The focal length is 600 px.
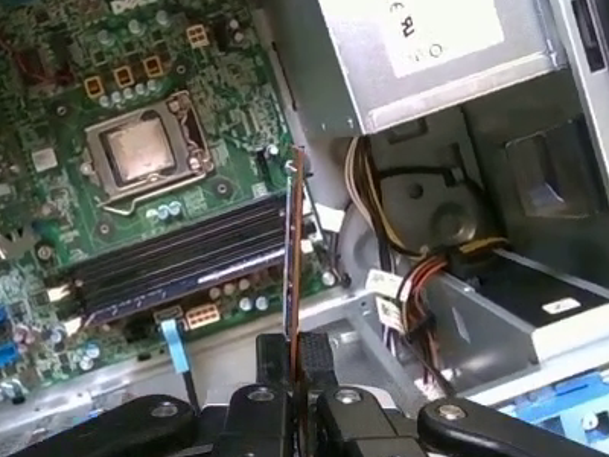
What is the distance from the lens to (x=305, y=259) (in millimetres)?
375

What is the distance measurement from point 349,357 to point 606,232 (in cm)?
19.0

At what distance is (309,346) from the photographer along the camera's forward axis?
0.532 ft

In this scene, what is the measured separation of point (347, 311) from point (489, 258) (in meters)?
0.093

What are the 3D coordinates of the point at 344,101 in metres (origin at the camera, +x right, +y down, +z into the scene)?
(0.016, -0.050, 0.236)

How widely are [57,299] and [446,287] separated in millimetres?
219

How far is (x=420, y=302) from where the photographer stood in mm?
382

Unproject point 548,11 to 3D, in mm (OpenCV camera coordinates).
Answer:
(90, -80, 226)

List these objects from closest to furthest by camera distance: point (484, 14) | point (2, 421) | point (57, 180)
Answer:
1. point (484, 14)
2. point (57, 180)
3. point (2, 421)

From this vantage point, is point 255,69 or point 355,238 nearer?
point 255,69

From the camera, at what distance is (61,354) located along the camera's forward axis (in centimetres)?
36.3

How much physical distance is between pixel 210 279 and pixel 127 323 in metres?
0.064

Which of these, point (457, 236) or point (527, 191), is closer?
point (527, 191)

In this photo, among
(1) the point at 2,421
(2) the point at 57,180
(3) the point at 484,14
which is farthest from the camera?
(1) the point at 2,421

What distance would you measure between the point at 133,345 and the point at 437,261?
0.189 metres

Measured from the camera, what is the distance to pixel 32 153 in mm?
344

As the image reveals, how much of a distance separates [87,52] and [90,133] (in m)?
0.048

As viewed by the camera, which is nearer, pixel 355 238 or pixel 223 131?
pixel 223 131

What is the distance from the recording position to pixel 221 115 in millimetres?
356

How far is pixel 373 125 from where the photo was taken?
22.4 cm

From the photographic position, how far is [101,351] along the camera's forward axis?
36.6 centimetres

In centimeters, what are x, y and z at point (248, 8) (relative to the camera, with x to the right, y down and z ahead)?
(-3.3, -13.3, 35.4)

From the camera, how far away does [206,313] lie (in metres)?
0.360
